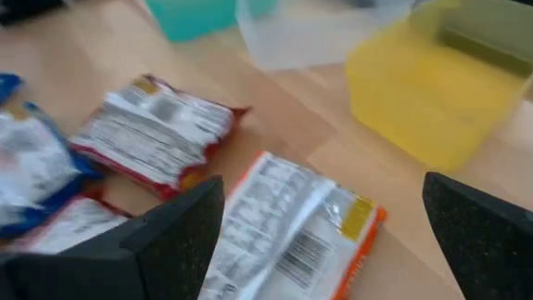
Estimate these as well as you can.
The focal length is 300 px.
Input: Using clock directions with 12 straight ahead, is the yellow plastic bin at (443, 71) nearer 9 o'clock or 3 o'clock for someone in front of the camera facing it?
Output: 9 o'clock
Input: Would turning the camera to the right make the yellow plastic bin at (443, 71) drift toward the edge of the frame?
Output: no
